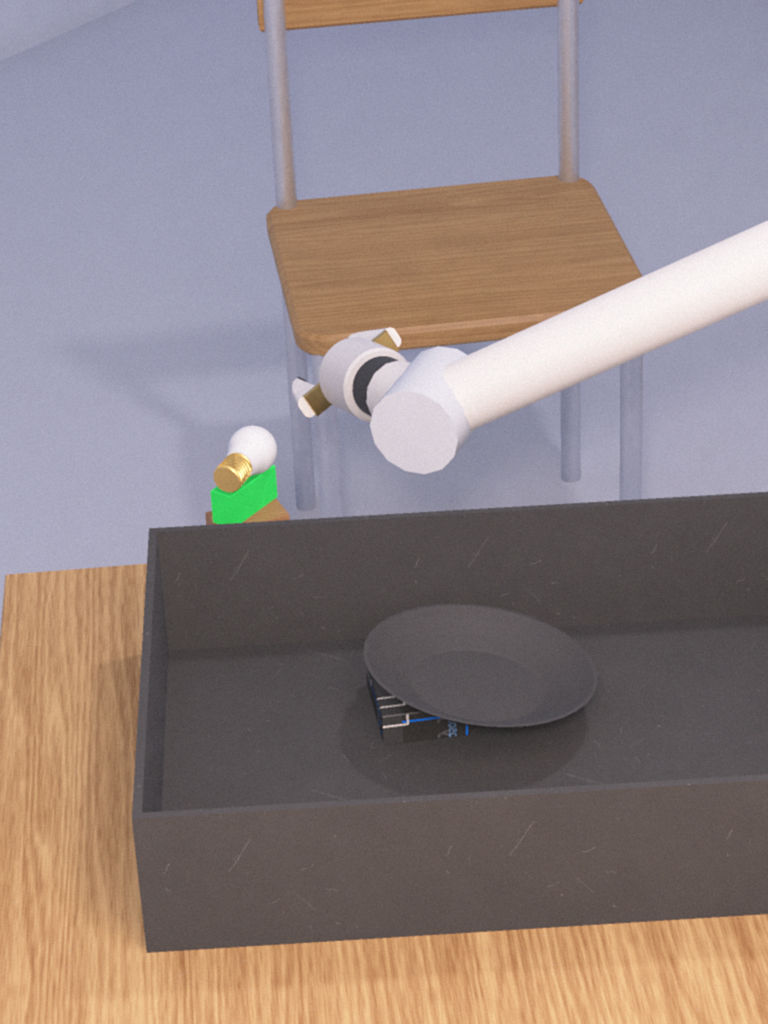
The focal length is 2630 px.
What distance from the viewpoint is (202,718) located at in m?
2.15

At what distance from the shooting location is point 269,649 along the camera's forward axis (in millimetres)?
2232

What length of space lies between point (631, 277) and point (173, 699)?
1.26 meters

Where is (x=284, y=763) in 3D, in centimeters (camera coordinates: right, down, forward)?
(-7.9, 19.9, 208.9)

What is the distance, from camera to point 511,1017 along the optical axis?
1.82 m

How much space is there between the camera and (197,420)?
3948 millimetres

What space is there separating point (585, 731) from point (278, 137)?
4.911 ft

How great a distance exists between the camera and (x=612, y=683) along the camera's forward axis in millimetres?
2167

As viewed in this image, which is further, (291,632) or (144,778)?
(291,632)

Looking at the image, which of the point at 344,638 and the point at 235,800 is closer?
the point at 235,800

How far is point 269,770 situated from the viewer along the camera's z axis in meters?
2.08

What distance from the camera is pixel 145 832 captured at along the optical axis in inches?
72.65

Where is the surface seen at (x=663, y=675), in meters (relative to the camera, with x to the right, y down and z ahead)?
(0.231, 0.135, 2.174)

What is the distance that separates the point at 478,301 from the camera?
320.7 cm

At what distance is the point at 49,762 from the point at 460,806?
41.4 centimetres

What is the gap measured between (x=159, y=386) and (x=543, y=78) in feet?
4.59

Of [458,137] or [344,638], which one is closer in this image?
[344,638]
